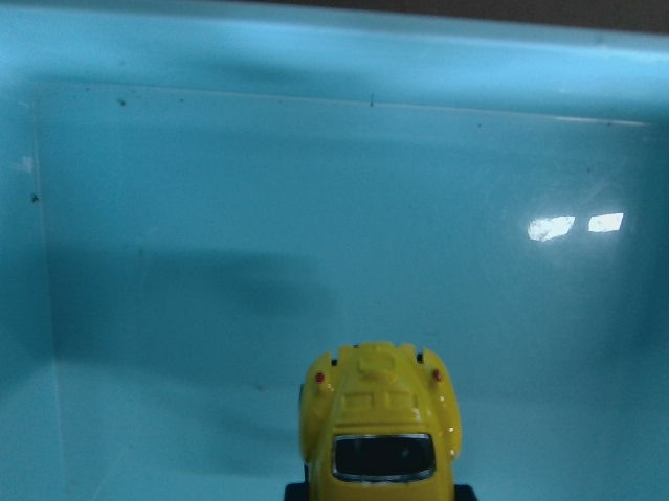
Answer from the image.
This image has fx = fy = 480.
Find the car. Give the pixel, then the depth in centimetres. <379, 424>, 12 centimetres
Find the bin floor. Give the pixel, then the depth in centimetres. <209, 208>, 20 centimetres
How far back from the lens is point <261, 223> in centimetres? Reply in plain English. The camera's distance to point <261, 223> comes out to 20 centimetres.
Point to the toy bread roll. There isn't a toy bread roll in this view.
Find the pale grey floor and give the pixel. There isn't a pale grey floor in this view.
Depth of point <46, 298> from the viewer in centimetres? Reply in plain English. Seen from the camera, point <46, 298> lies at a depth of 21 centimetres.
